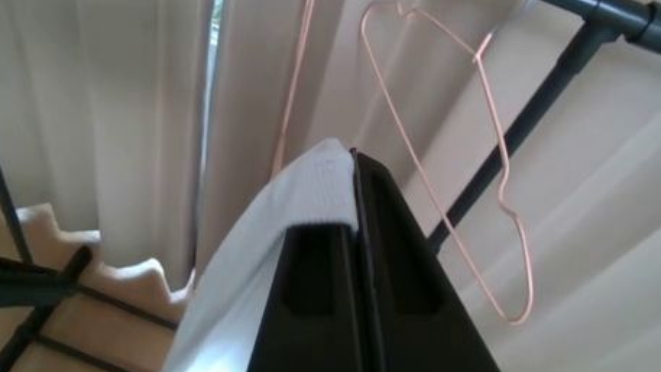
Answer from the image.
From where the picture was taken, the surface at (211, 227) is about 108.6 cm away.
From where the picture was taken, the surface at (627, 268) is about 84.9 cm away.
From where the picture was taken, the surface at (178, 41) is about 77.0 cm away.
From where the picture was taken, the surface at (233, 20) is about 69.1 cm away.
From where the picture was taken, the surface at (125, 65) is about 84.1 cm away.
From where the picture was taken, the surface at (20, 174) is about 124.7 cm away.
